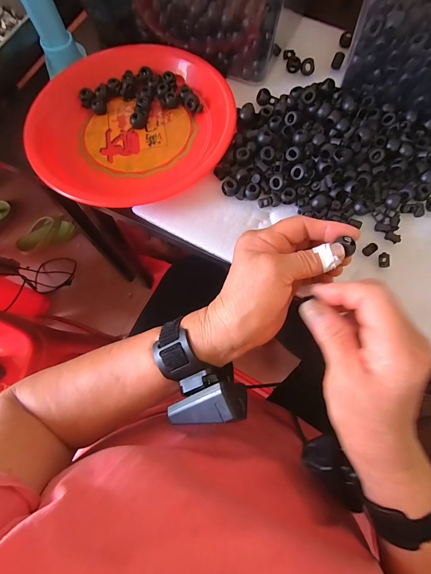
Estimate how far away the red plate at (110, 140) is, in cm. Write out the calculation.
Edges: (24, 126), (236, 126)
True size ≈ 24.8 cm
Size in the image = 236 - 24 = 212 px
Focal length ≈ 290 px
Distance = focal length · true size / size in the image = 290 · 24.8 / 212 = 33.9 cm
